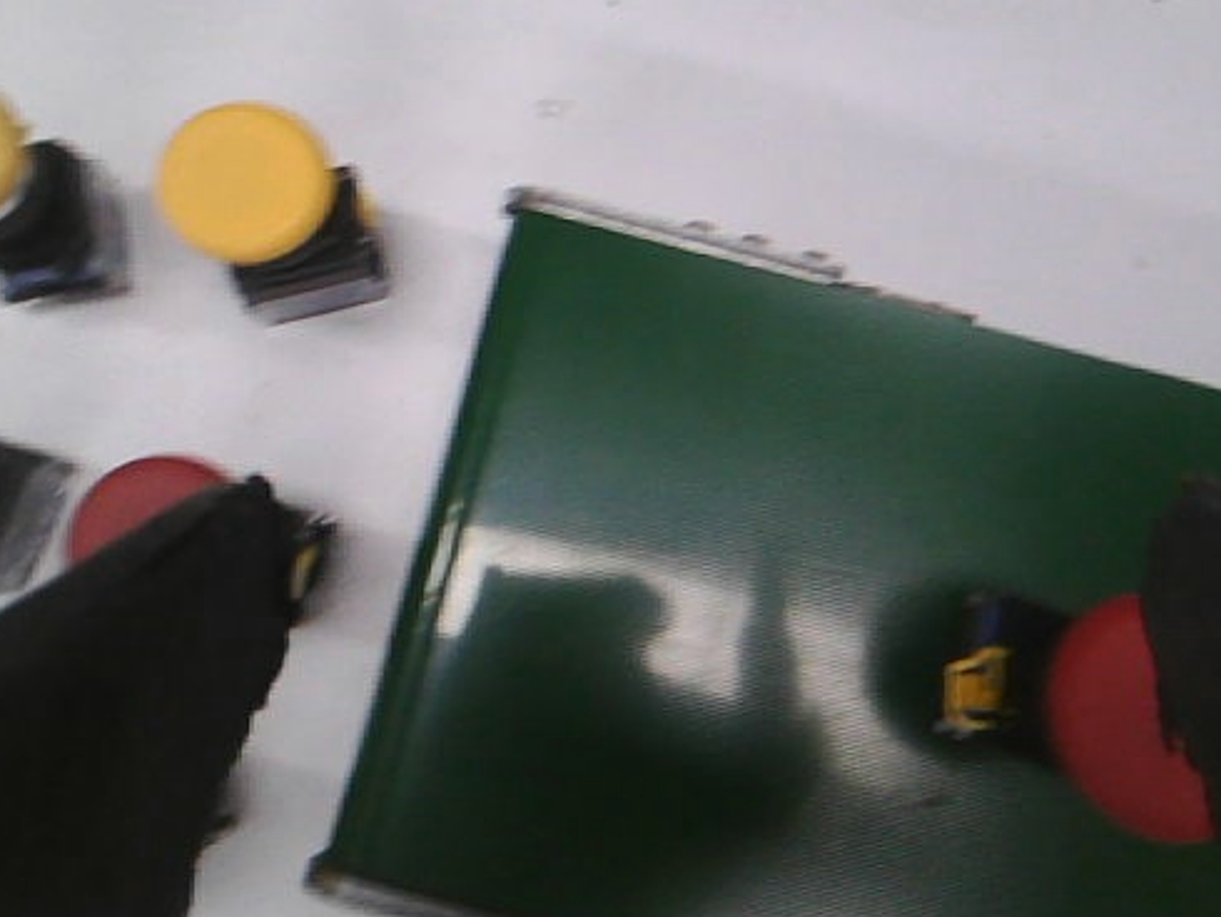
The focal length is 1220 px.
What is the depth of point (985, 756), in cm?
26.1
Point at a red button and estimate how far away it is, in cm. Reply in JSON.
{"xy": [1112, 751], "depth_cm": 21.3}
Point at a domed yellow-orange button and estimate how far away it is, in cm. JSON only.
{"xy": [242, 178], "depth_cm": 27.0}
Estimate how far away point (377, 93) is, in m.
0.356
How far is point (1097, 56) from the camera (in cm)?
38.2
